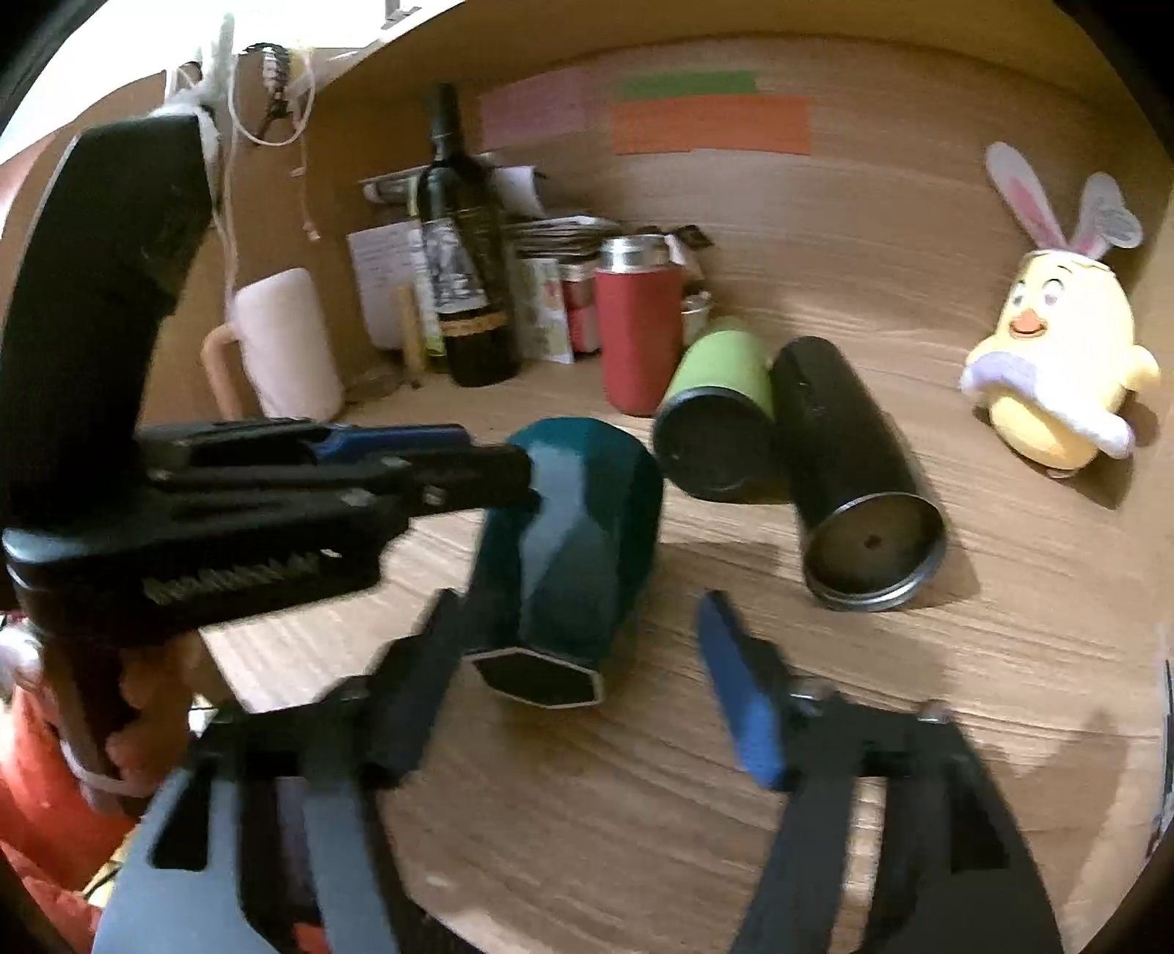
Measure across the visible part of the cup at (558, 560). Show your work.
Actual size ≈ 5.3 cm
Edges: (479, 540), (645, 583)
Size in pixels = √((645 − 479)² + (583 − 540)²) = 171 px
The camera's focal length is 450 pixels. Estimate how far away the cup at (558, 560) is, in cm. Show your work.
Distance from the camera = focal length × actual size / size in pixels = 450 × 5.3 / 171 = 13.9 cm
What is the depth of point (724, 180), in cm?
35.8
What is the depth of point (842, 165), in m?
0.286
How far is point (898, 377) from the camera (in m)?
0.365
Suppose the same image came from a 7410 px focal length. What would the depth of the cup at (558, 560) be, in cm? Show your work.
Distance from the camera = focal length × actual size / size in pixels = 7410 × 5.3 / 171 = 229.7 cm
